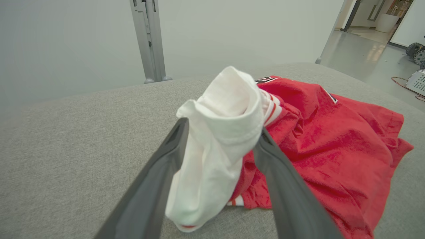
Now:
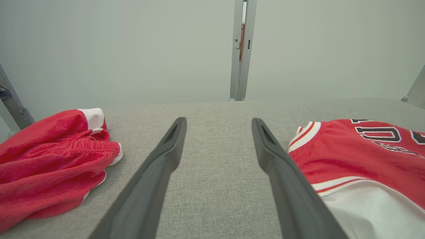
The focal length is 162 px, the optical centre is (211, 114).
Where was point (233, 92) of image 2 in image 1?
[149, 69]
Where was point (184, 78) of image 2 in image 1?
[70, 59]
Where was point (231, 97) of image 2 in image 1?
[147, 76]
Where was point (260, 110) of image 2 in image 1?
[164, 95]
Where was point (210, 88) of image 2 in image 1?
[114, 68]
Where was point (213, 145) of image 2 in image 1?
[65, 179]
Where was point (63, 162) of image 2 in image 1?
out of view
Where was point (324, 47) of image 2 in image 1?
[244, 10]
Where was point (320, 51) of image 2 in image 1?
[240, 14]
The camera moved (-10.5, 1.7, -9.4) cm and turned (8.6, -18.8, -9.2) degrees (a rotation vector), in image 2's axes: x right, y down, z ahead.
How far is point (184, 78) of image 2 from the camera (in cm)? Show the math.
In image 1: (70, 59)
Lens distortion: too large to triangulate
Estimated depth: about 70.1 cm
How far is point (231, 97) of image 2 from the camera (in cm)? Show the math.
In image 1: (147, 76)
Lens distortion: small
Without the rotation = (147, 76) rotated by (-8.6, 18.8, 9.2) degrees = (208, 98)
Disparity in x = 208 - 231 = -23 px
Pixels from centre = 208 - 211 = -3 px
Depth = (focal length * move right - pixels from centre * move ahead) / disparity = (162 * (-10.5) - (-3) * (-9.4)) / (-23) = (-1701 - 28.2) / (-23) = -1729.2 / (-23) = 75.2 cm
